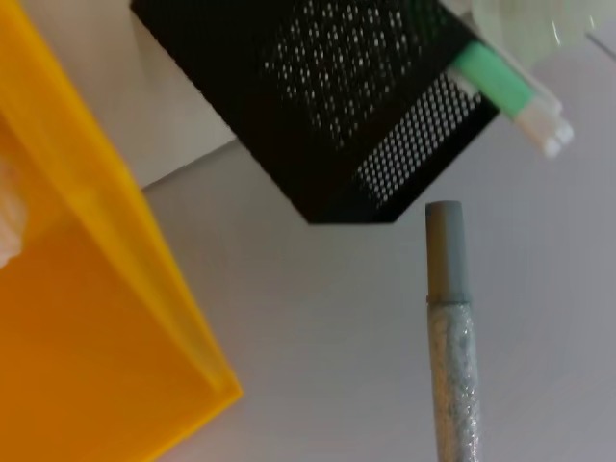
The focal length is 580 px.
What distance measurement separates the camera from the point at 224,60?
193 millimetres

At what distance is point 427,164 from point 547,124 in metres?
0.080

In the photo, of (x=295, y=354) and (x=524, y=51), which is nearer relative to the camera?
(x=295, y=354)

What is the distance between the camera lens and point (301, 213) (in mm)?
183

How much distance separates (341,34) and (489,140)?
20.2cm

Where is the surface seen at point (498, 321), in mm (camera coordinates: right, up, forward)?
(92, -45, 295)

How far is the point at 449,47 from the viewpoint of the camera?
0.159m

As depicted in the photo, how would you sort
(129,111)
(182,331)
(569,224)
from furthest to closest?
1. (569,224)
2. (129,111)
3. (182,331)

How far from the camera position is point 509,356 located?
287 mm

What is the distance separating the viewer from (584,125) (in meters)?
0.364

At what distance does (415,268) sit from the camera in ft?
1.000

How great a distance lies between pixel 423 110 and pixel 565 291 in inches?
5.66

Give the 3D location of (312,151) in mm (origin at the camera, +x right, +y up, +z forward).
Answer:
(-1, 25, 179)

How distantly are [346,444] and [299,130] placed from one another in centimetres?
15.0

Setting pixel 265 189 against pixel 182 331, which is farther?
pixel 265 189

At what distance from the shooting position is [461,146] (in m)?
0.225

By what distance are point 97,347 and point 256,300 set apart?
0.075m

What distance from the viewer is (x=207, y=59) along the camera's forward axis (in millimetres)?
197

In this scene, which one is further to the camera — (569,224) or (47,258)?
(569,224)

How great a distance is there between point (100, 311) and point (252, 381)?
0.077 meters

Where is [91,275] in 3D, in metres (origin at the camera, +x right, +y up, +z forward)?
(-0.106, -0.021, 0.279)

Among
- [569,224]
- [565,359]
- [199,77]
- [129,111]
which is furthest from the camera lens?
[569,224]

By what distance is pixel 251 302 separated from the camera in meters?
0.287
